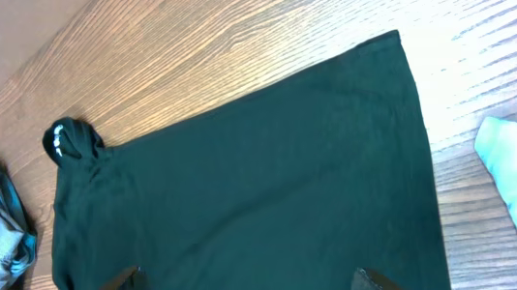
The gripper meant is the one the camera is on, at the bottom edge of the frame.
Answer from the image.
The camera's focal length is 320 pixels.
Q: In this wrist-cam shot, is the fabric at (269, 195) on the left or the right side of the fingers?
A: right
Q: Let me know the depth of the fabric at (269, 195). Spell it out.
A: thirty-four centimetres
